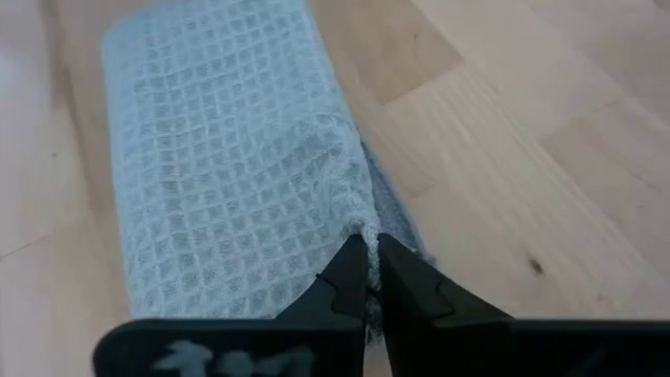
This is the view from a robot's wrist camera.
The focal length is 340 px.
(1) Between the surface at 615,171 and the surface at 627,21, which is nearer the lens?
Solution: the surface at 615,171
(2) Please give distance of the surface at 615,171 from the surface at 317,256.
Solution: 12.2 cm
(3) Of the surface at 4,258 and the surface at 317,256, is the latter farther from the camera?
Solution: no
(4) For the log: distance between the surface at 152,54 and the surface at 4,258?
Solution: 11.3 cm
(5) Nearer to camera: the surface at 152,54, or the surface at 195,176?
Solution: the surface at 195,176
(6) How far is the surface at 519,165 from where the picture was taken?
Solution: 13.9 cm
